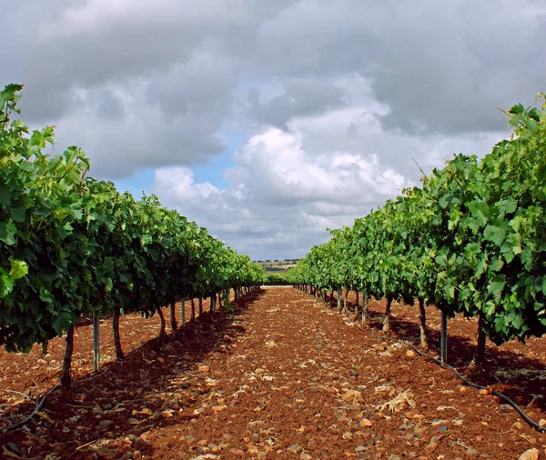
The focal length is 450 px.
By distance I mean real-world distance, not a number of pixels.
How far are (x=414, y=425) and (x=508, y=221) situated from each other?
10.6 feet

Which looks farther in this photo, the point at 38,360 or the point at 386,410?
the point at 38,360

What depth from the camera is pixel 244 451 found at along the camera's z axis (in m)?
5.70

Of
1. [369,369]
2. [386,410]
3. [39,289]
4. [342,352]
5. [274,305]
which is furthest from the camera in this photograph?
[274,305]

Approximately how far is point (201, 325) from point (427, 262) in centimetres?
1101

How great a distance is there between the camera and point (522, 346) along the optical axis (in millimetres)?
12414

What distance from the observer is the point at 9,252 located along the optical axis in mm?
5656

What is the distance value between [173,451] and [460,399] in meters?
4.72

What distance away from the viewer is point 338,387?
8.61 m

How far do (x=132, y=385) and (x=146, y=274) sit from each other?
2.68m

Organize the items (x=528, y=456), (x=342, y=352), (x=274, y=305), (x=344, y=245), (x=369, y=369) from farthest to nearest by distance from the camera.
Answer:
(x=274, y=305), (x=344, y=245), (x=342, y=352), (x=369, y=369), (x=528, y=456)

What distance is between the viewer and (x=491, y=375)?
879 centimetres

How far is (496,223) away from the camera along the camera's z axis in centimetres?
632

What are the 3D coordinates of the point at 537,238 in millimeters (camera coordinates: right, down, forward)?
(3216, 105, 5465)

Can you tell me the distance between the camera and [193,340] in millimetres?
13992

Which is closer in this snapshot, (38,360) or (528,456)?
(528,456)

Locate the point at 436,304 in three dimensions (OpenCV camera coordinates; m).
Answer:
(3.47, 1.58, 9.55)

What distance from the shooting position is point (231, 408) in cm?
736

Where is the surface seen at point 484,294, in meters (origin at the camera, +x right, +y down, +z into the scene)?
(3.28, 0.99, 6.96)

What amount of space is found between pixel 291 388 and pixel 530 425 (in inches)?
156

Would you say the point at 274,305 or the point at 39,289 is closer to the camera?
the point at 39,289

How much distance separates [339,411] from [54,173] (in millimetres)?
6170

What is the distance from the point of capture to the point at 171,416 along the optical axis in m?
7.01
